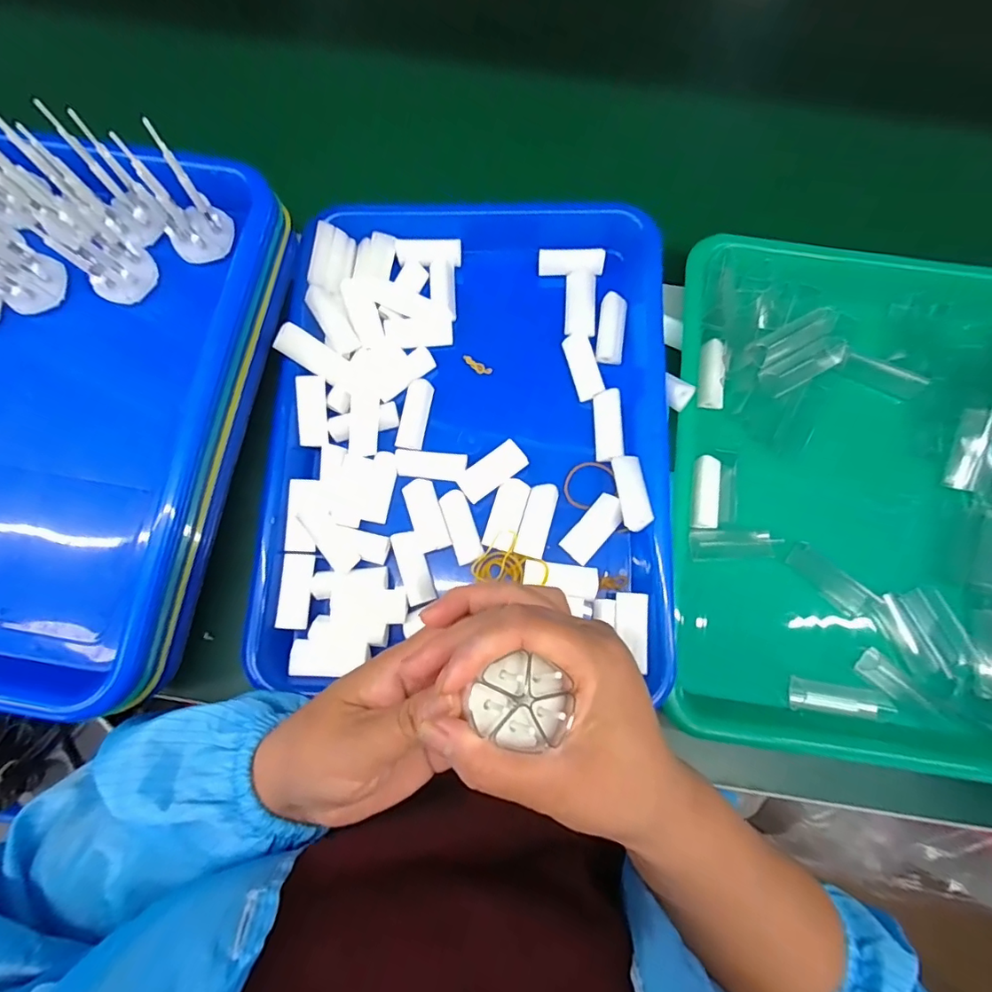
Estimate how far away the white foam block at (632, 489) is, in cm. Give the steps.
Edges: (622, 456), (641, 530)
Actual size ~ 4.8 cm
Size in pixels = sqrt((641 - 622)**2 + (530 - 456)**2) = 76 px
Focal length ~ 500 px
Depth = focal length * actual size / size in pixels = 500 * 4.8 / 76 = 31.6 cm
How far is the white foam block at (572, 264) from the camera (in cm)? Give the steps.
Edges: (538, 262), (605, 262)
Actual size ~ 4.8 cm
Size in pixels = 605 - 538 = 67 px
Depth = focal length * actual size / size in pixels = 500 * 4.8 / 67 = 35.8 cm
